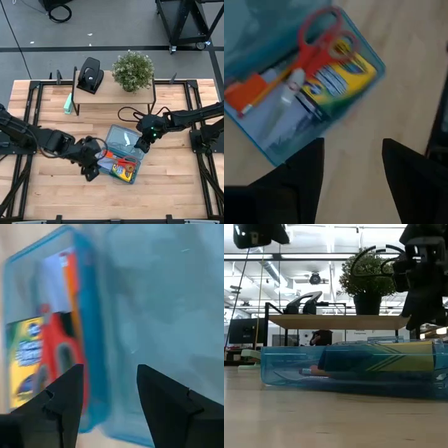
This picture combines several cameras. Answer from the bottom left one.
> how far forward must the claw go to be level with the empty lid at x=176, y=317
I'd say 3.2 inches.
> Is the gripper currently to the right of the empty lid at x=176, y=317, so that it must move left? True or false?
False
